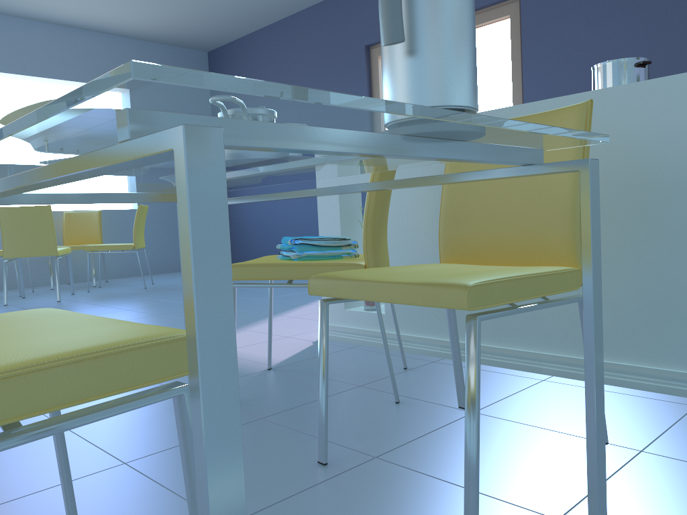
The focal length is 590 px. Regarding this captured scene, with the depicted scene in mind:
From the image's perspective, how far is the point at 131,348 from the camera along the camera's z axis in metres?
0.55

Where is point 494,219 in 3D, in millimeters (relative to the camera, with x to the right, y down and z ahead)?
(330, -83, 1305)

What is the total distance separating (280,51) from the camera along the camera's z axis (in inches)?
234

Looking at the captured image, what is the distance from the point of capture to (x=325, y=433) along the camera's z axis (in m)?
1.18

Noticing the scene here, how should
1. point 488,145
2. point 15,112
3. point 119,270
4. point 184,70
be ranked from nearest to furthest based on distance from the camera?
point 184,70 < point 15,112 < point 488,145 < point 119,270

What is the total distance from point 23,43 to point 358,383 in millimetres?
5370

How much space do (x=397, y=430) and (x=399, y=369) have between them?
0.55 m

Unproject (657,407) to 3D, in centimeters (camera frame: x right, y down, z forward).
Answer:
(75, 36, 142)

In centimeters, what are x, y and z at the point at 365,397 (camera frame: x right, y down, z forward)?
(6, 38, 162)

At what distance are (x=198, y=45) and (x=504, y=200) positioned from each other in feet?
20.0

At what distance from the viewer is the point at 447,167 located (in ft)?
4.60

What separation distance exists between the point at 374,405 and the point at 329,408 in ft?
0.39

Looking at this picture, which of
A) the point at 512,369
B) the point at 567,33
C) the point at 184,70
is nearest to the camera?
the point at 184,70

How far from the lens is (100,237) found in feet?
18.6

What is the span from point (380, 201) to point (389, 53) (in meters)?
0.87

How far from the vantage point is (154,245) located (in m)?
6.45

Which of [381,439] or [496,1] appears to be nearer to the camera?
[381,439]

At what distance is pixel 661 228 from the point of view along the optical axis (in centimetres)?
151

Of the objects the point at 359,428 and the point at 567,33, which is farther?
the point at 567,33

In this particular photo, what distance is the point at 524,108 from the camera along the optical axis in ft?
5.74

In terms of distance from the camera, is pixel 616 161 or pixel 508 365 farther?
pixel 508 365

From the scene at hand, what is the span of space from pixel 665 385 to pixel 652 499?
0.63 meters

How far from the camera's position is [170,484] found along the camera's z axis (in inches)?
44.5
